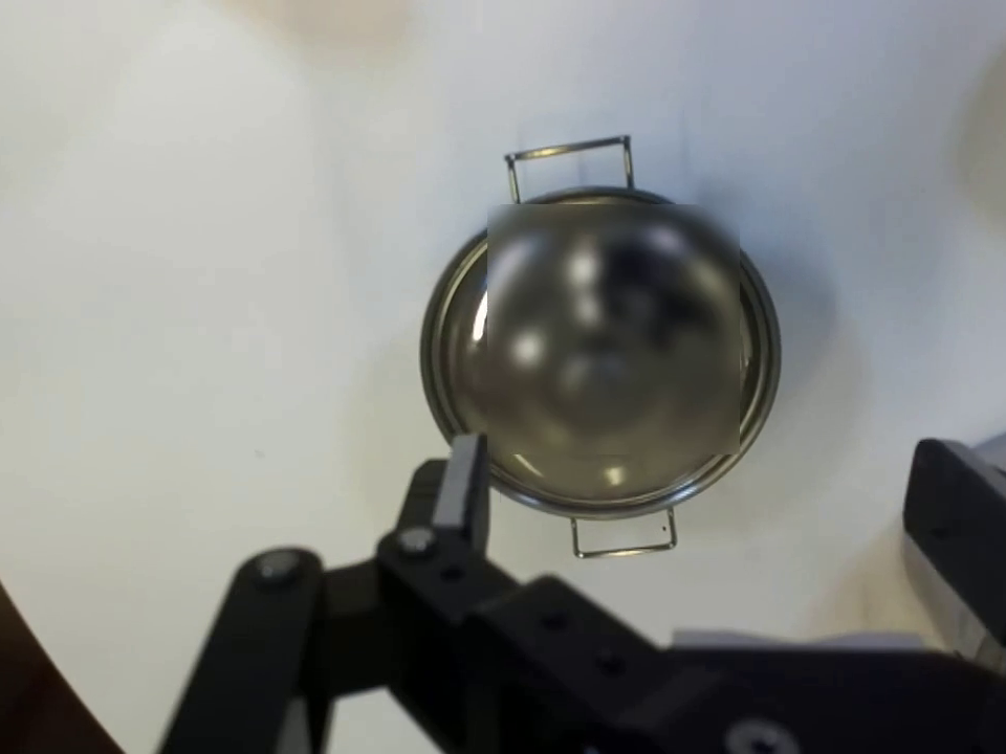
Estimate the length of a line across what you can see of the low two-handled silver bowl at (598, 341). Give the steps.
Real span ≈ 9.6 cm
Edges: (473, 238), (738, 460)
Span in pixels = √((738 − 473)² + (460 − 238)²) = 346 px
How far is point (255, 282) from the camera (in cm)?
25.1
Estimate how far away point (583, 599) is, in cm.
9.7
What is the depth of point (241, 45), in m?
0.220
